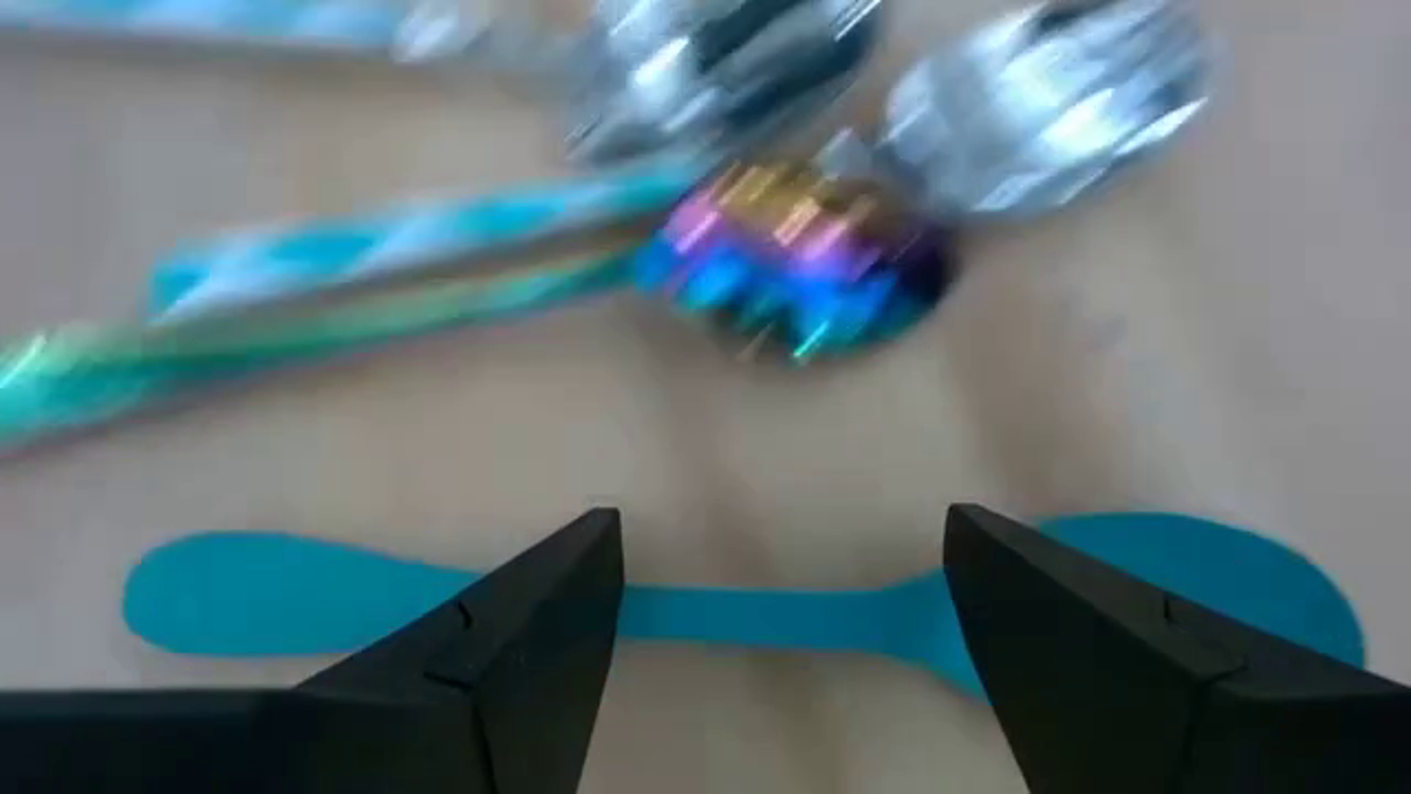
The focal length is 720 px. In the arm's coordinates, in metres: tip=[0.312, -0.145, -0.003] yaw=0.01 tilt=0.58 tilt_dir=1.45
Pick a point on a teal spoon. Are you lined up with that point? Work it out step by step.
Teal spoon: pixel (237, 594)
Going straight down, the gripper lands at: (771, 530)
Offset right in the image: about -0.083 m
Offset up in the image: about -0.010 m
Image right, in the arm's axes = (cos(yaw), sin(yaw)) = (cos(0.01), sin(0.01)) = (1.000, 0.010)
Image up, in the arm's axes = (-sin(yaw), cos(yaw)) = (-0.010, 1.000)
Move = offset right * image right + offset up * image up = -0.083 * (1.000, 0.010) + (-0.010) * (-0.010, 1.000) = (-0.083, -0.011) m
Target = tip + move = (0.312, -0.145) + (-0.083, -0.011) = (0.229, -0.156) m
Length of the move = sqrt((-0.083)^2 + (-0.011)^2) = 0.084 m
Lined up (within 0.02 m)? 0.084 >= 0.02, so no
